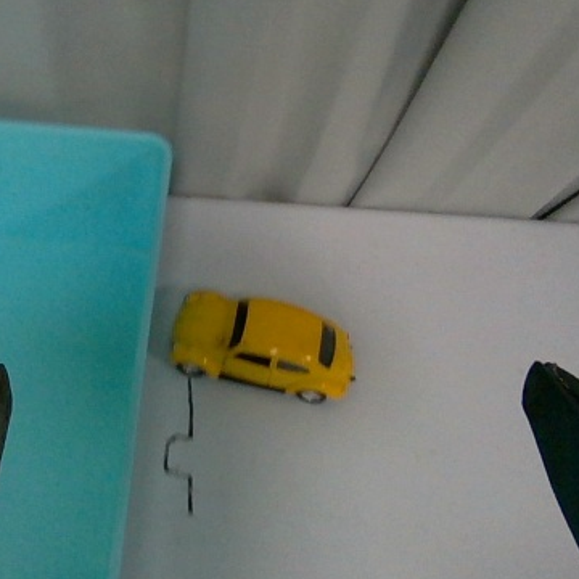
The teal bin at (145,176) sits 26cm from the gripper's fingertips.
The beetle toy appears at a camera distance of 34cm.
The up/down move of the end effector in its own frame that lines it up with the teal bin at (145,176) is 8cm down.
